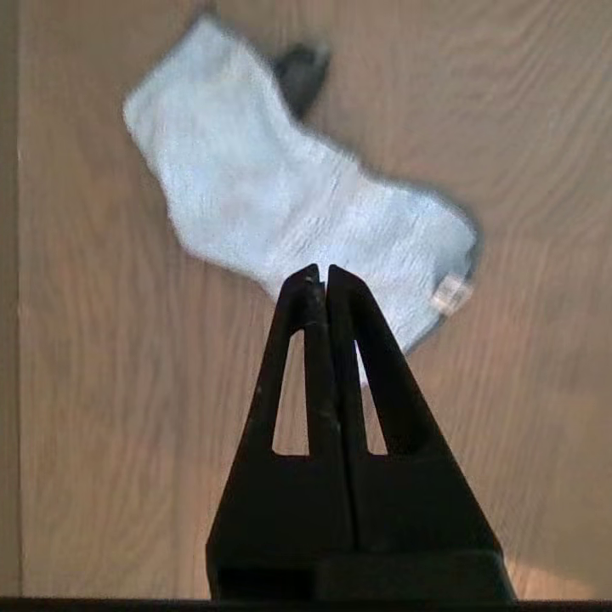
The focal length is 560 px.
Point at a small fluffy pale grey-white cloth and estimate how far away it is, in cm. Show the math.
Position in the image: (280, 206)
Opposite edges: (139, 85), (439, 319)
Apparent size = sqrt((439 - 139)^2 + (319 - 85)^2) = 380 px
True size: about 22.1 cm
Distance from the camera = focal length * true size / apparent size = 560 * 22.1 / 380 = 32.6 cm
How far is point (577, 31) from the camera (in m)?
0.295
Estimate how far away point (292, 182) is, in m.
0.305
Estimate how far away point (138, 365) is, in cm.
37.4
